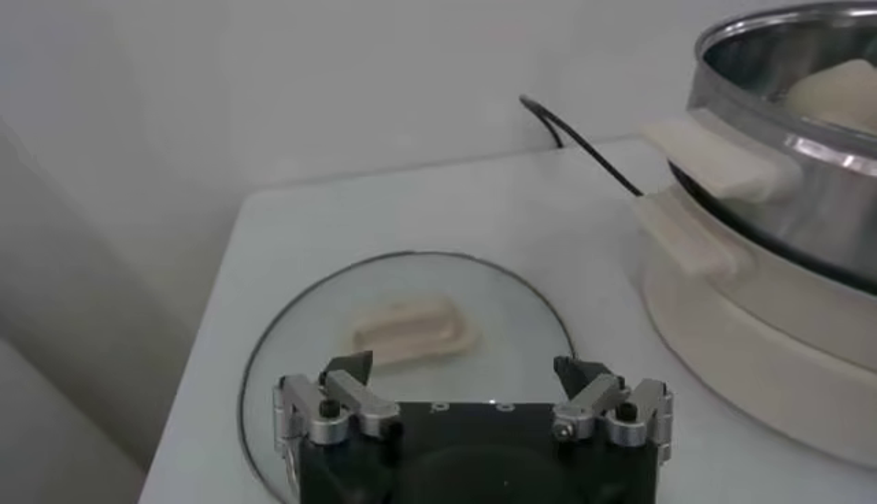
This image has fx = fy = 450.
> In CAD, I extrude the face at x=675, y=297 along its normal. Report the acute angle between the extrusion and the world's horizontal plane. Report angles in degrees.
1
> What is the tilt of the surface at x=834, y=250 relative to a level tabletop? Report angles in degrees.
88
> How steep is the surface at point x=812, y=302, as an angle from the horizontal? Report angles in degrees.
86
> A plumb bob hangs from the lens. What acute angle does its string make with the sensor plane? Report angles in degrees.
38
